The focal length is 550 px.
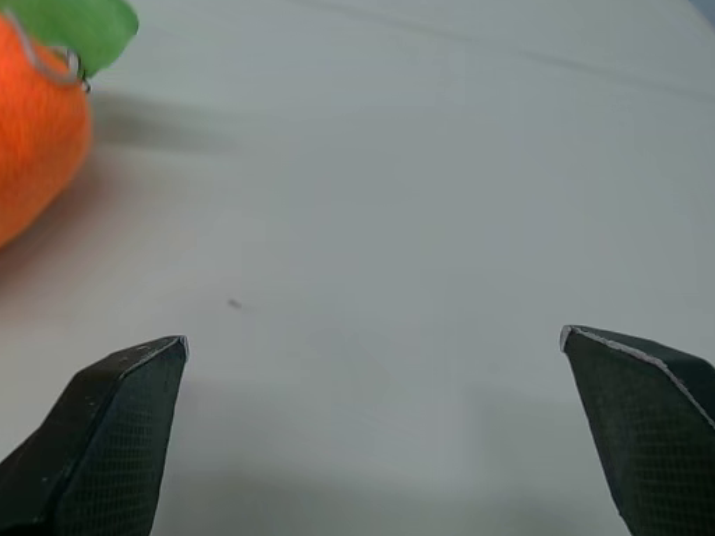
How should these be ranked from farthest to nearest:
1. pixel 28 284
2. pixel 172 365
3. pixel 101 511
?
pixel 28 284 → pixel 172 365 → pixel 101 511

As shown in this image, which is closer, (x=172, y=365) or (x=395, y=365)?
(x=172, y=365)

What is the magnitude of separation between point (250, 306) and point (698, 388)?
9.7cm

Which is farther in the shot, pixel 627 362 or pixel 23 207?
pixel 23 207

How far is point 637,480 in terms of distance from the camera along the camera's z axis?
0.08 metres

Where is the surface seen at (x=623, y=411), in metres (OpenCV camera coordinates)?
(0.040, 0.022, 0.084)

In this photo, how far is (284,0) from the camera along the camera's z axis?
25.7cm

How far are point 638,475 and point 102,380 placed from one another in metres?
0.08

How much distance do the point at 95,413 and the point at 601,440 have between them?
7.9 centimetres

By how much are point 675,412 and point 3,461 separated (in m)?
0.08

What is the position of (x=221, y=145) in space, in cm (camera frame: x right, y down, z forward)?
(-4.4, -3.9, 17.6)

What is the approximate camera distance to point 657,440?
0.247 ft

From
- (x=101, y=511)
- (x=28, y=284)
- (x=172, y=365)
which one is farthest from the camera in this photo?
(x=28, y=284)

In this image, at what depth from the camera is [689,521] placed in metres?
0.07

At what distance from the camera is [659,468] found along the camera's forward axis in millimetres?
74

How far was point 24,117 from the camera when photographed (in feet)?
0.39

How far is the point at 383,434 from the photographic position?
0.12 metres

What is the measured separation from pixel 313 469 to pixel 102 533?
5.1cm

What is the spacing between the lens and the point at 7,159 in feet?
0.38

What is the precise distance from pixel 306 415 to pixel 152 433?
0.141 ft

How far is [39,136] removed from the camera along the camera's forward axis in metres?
0.12

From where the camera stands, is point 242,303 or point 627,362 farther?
point 242,303

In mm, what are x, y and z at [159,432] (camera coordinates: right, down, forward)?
(-31, 26, 84)
